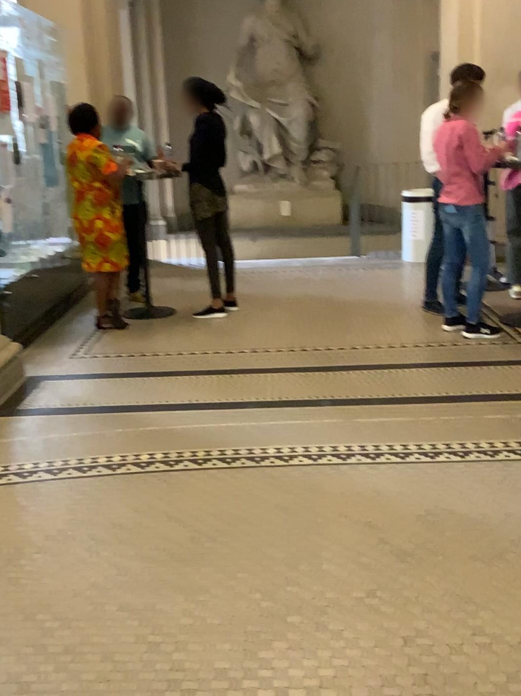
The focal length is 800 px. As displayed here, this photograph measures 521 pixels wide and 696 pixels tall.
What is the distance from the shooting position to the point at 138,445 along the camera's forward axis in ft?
12.1

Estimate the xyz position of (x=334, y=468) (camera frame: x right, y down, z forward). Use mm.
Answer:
(307, 500, 3391)

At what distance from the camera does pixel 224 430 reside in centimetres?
384

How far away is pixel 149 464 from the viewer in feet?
11.5

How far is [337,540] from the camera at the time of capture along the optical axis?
2.81 m

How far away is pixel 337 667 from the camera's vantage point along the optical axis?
2170 millimetres

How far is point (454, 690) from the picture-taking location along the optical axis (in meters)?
2.07

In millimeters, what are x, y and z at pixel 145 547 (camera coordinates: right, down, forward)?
(-394, 683, 2807)

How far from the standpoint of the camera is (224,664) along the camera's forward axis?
2205 mm

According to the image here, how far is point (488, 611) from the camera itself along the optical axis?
2378mm

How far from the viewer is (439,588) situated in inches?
98.5

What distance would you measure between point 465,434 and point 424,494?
2.10 feet

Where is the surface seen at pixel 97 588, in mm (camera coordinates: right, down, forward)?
(-513, 751, 2566)
